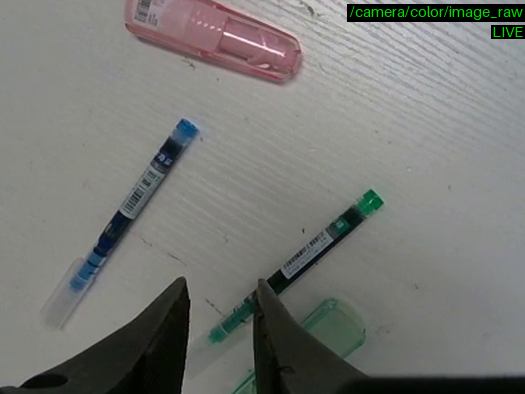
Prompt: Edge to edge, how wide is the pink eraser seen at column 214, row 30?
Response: 2.5cm

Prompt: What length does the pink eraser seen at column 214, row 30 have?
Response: 8.6cm

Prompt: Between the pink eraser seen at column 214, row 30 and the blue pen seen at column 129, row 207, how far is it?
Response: 9.6cm

